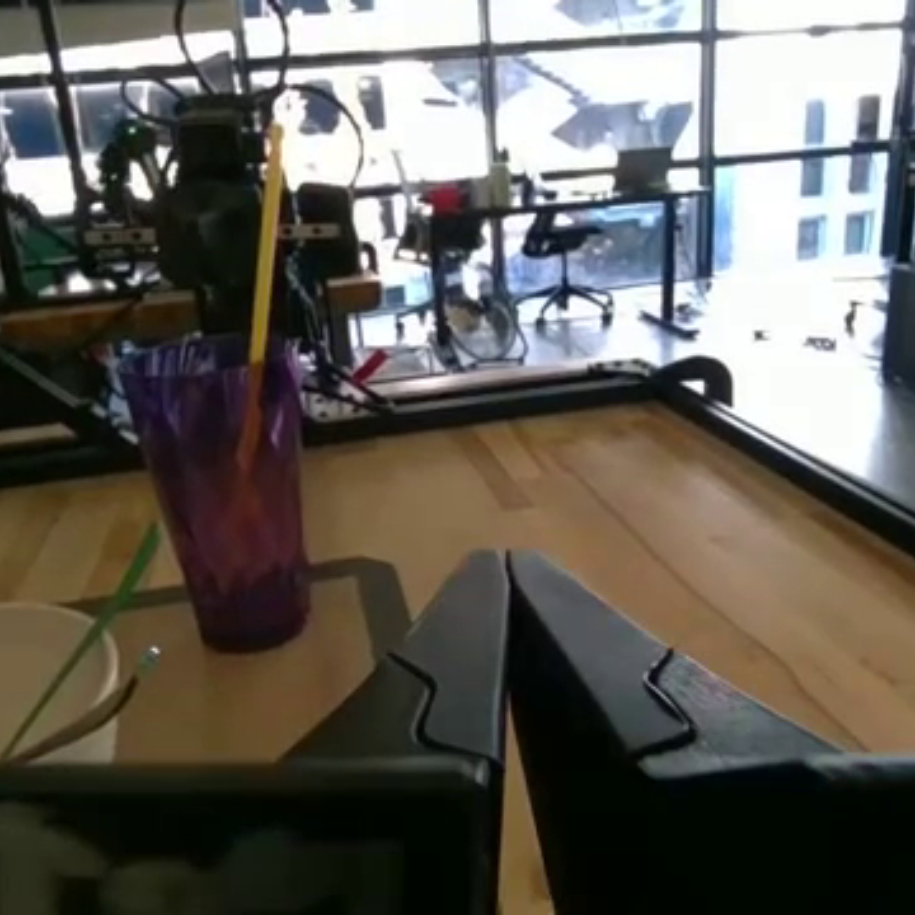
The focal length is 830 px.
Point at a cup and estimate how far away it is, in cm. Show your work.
Position in the image: (232, 507)
Opposite edges: (202, 340), (264, 649)
Span in pixels = sqrt((264 - 202)^2 + (649 - 340)^2) = 315 px
Physical span ≈ 16.9 cm
Distance = focal length * physical span / span in pixels = 830 * 16.9 / 315 = 44.5 cm
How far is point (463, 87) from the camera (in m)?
4.524
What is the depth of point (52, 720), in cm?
33.6
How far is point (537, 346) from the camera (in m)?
4.160
